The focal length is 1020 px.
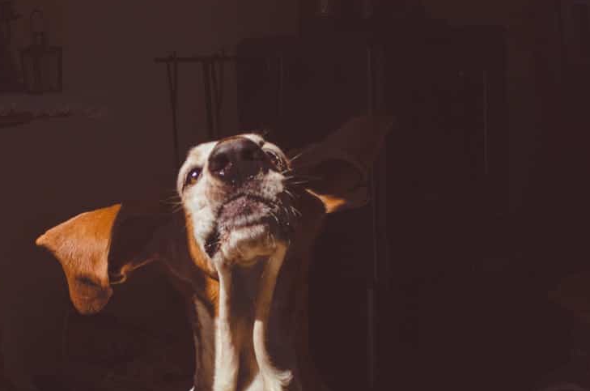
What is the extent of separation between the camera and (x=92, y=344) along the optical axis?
2585mm

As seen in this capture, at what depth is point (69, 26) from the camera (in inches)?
110

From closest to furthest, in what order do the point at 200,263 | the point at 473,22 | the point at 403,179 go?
the point at 200,263 < the point at 403,179 < the point at 473,22

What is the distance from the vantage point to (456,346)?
2.79 m

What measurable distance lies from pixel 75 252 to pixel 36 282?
169cm

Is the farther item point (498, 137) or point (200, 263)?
point (498, 137)

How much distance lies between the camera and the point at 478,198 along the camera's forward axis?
9.33 feet

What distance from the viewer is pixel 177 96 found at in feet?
9.92

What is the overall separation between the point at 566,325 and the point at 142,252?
80.9 inches

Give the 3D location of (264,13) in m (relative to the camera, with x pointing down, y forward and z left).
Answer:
(-0.57, 3.26, 0.10)

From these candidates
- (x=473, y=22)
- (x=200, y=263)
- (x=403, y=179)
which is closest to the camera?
(x=200, y=263)

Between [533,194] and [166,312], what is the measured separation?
1392mm

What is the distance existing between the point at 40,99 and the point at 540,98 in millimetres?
1814

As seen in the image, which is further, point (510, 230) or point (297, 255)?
point (510, 230)

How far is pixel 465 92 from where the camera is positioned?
2.78 metres

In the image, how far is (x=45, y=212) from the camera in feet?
9.11

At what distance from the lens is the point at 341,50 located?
2.61m

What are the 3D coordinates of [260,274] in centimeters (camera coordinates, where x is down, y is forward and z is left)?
(9, 114, 4)

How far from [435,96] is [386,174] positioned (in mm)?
253

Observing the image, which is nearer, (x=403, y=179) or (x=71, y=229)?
(x=71, y=229)

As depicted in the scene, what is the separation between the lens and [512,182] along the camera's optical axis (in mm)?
3769

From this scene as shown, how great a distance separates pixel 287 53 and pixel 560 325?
1130 millimetres

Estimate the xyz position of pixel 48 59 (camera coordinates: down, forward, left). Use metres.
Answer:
(-0.31, 2.35, 0.57)
